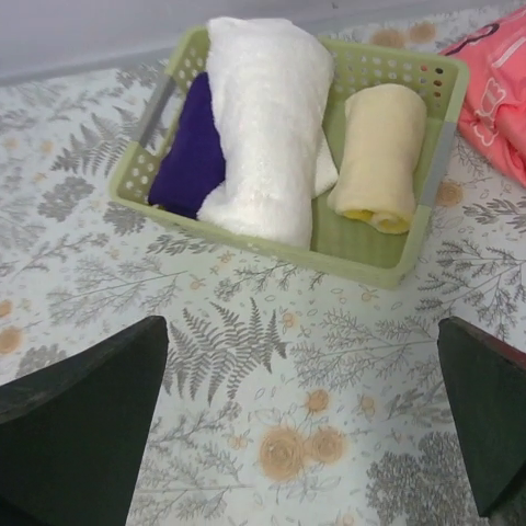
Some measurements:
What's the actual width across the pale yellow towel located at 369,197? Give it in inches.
2.6 in

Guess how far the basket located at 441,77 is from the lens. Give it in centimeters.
43.1 cm

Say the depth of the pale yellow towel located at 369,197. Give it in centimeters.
41.4 cm

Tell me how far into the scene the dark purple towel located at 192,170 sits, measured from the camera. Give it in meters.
0.470 m

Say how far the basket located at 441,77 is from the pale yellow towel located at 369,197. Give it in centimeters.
13.2 cm

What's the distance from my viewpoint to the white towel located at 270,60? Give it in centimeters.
42.2 cm

